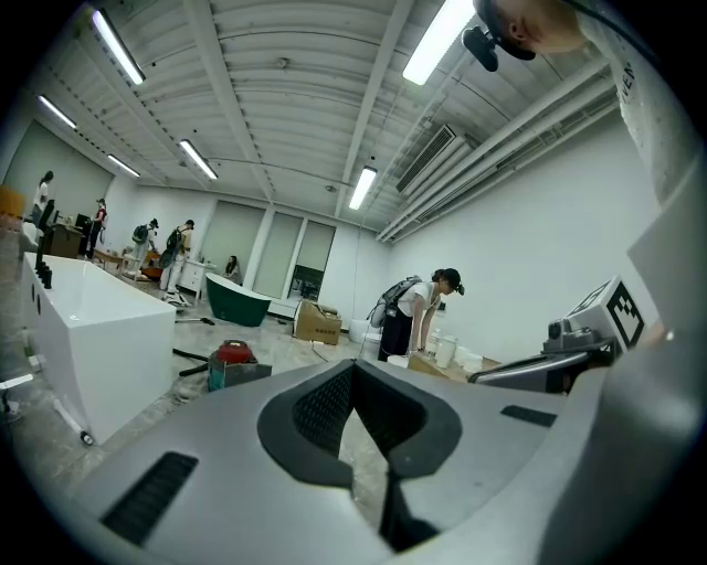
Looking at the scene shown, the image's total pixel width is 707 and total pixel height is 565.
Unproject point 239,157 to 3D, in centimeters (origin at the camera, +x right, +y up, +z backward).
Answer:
(-211.5, 232.1, -237.7)

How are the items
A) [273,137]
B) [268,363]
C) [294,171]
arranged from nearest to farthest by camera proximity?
[268,363] → [273,137] → [294,171]

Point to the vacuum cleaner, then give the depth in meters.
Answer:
(232,355), 0.797 meters

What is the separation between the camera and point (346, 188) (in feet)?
9.091

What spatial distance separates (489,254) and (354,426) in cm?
206.2

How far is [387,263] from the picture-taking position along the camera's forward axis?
4248 millimetres

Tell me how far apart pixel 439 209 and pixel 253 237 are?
4150 millimetres

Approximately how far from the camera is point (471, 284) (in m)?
1.681

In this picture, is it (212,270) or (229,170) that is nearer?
(229,170)

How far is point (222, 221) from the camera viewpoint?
3.669 m

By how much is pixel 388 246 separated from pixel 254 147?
3669 millimetres

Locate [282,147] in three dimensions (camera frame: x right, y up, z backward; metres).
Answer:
(-1.099, 2.123, -2.143)

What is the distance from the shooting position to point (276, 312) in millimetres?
3726

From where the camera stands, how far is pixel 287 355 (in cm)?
188.8

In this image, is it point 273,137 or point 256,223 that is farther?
point 256,223

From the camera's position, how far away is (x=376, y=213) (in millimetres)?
3613

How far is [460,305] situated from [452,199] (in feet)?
5.117

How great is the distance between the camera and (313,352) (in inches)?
88.24
